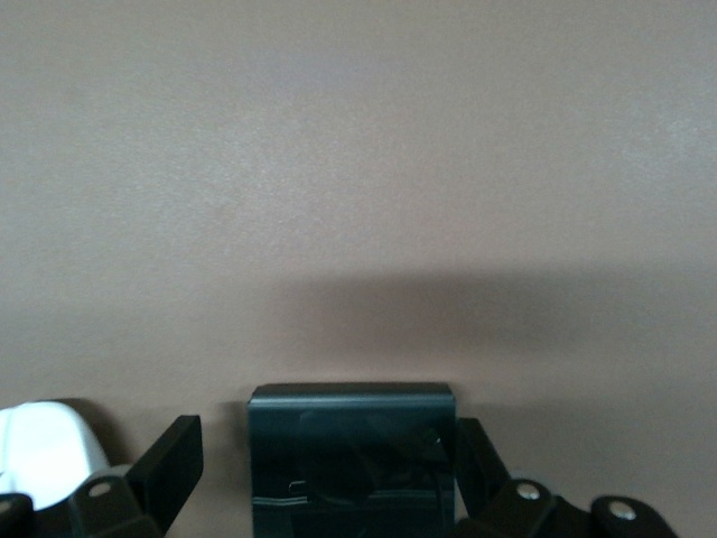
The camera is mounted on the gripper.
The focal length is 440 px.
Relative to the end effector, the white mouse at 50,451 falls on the left.
